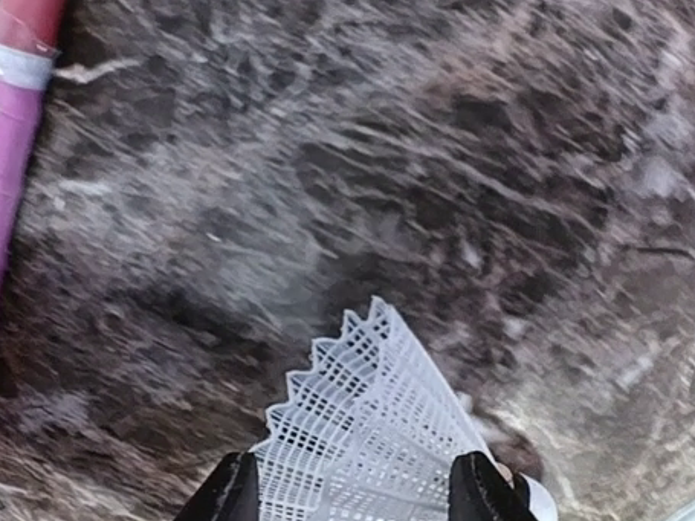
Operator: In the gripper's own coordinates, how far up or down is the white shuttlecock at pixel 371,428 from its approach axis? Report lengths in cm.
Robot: 2.2 centimeters down
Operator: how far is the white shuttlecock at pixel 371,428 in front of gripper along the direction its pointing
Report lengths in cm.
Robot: 3.2 centimeters
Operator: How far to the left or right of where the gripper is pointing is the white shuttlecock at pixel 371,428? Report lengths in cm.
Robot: 0.5 centimeters right
